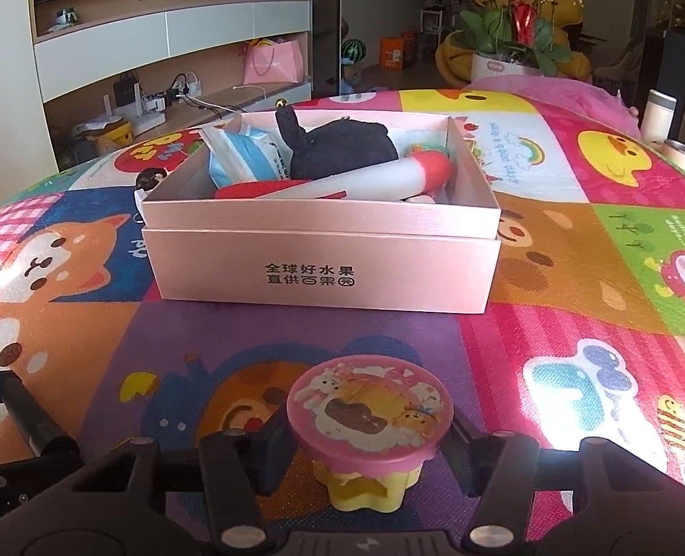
[INFO] the point at (361, 433) camera depth (inches): 4.1
[INFO] distance between the open pink cardboard box at (321, 267) and the pink-lidded yellow toy pot at (369, 430) (inches): 5.0
[INFO] closer: the point at (223, 408) or the point at (457, 93): point at (223, 408)
